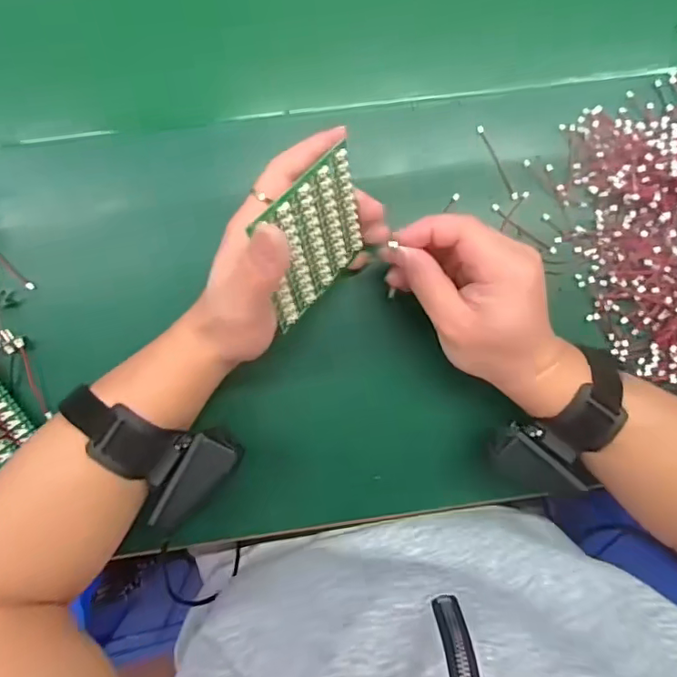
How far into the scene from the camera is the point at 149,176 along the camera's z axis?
0.48 metres

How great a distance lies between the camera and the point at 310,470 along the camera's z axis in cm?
38.9

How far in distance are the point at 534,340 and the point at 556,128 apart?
17.3cm

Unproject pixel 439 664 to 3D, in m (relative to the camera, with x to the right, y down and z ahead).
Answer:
(0.049, 0.159, 0.266)

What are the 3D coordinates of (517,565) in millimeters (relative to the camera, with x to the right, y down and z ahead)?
(112, 142, 340)

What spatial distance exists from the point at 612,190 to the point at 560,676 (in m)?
0.32

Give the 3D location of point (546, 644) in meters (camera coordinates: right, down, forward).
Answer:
(0.107, 0.157, 0.280)

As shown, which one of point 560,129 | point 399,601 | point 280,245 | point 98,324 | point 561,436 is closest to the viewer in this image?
point 280,245

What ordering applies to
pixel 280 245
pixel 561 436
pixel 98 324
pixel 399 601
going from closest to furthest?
pixel 280 245
pixel 399 601
pixel 561 436
pixel 98 324

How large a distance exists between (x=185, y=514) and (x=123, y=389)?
8.8cm

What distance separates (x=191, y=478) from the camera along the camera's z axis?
0.34 meters

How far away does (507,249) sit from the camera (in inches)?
12.41

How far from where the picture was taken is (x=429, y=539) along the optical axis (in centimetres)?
38.0

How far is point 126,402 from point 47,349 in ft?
0.39

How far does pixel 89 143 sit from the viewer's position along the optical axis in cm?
43.5

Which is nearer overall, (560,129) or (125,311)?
(560,129)

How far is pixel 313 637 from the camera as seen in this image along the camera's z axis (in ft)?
0.97

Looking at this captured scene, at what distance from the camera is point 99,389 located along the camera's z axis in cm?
33.6

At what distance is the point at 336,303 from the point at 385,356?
53mm

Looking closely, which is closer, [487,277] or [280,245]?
[280,245]

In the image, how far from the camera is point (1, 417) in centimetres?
36.6

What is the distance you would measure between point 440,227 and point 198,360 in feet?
0.55

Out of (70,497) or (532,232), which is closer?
(70,497)
